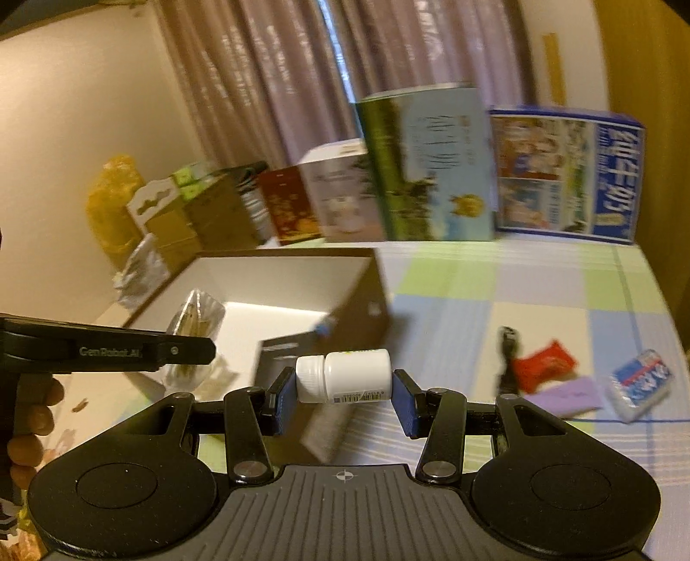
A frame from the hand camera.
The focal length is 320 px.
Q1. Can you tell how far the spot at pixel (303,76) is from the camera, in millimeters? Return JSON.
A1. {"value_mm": 1237}

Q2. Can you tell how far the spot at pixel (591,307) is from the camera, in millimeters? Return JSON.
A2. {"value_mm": 354}

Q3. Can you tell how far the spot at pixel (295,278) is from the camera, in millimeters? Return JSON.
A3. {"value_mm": 472}

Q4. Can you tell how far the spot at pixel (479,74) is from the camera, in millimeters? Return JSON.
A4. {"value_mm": 1016}

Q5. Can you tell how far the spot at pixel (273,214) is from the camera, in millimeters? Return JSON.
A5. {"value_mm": 660}

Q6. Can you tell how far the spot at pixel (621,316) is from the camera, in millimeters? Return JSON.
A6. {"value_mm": 323}

